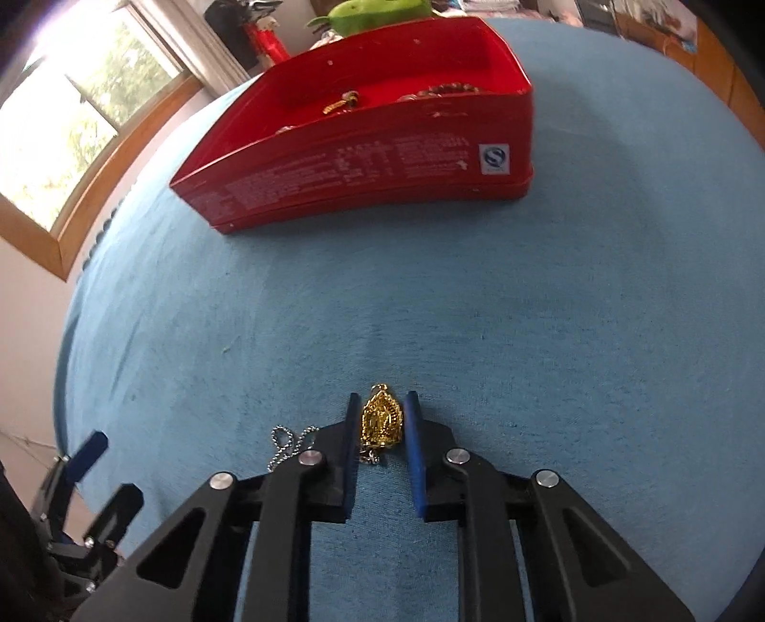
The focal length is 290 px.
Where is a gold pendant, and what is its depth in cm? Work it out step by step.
Position in the image: (381, 415)
Edges: (381, 450), (383, 383)
Size in the image = √((383 - 381)² + (450 - 383)²) = 67 px
Actual size ≈ 3.0 cm
Depth = focal length × actual size / size in the image = 290 × 3.0 / 67 = 13.0 cm
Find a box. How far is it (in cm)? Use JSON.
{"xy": [275, 158], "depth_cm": 14.0}
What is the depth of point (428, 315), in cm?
13.9
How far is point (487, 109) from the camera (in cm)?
9.7
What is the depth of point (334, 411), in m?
0.137
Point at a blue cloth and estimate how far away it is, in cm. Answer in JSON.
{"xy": [583, 329], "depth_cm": 11.3}
